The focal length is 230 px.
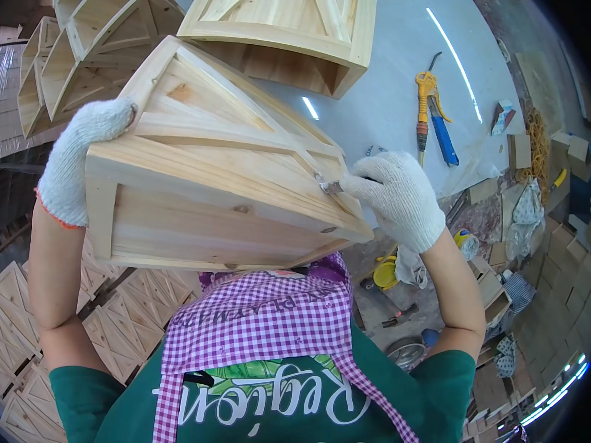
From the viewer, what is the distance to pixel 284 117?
12.71 inches

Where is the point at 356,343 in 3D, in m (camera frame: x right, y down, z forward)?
(0.077, 0.145, 0.239)

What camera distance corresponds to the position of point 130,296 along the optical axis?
94.3cm

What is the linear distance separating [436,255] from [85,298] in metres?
1.275

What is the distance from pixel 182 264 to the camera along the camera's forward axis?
12.09 inches

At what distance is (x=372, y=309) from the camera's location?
66.4 centimetres

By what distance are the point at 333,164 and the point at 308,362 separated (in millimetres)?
295

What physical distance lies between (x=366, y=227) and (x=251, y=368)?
0.257 m

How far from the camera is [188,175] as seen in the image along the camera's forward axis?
137mm

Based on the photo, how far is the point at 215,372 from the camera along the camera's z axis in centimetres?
16.9

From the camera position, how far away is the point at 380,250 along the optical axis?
573 mm

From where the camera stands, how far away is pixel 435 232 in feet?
0.805

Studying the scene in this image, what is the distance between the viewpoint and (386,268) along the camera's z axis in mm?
602

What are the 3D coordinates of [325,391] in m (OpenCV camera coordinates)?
(0.034, 0.159, 0.170)

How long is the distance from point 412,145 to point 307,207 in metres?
0.372

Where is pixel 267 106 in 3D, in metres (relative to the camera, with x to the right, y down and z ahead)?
(-0.037, -0.166, 0.297)
